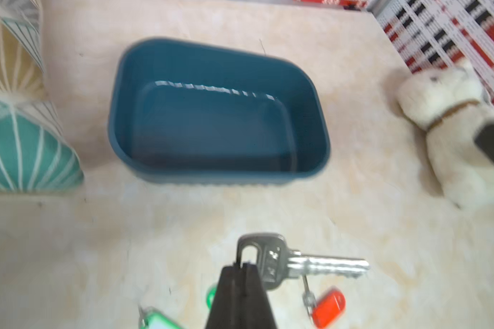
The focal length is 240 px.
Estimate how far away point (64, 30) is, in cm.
33.3
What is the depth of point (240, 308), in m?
0.071
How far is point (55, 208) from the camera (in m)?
0.240
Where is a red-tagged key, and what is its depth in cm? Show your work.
Location: (329, 309)
Opposite edges: (313, 322), (343, 295)
Span in pixels = sqrt((343 - 313)^2 + (322 - 295)^2) = 40 px
True span ≈ 4.6 cm
Distance from the camera = focal length * true span / span in pixels = 240 * 4.6 / 40 = 27.6 cm
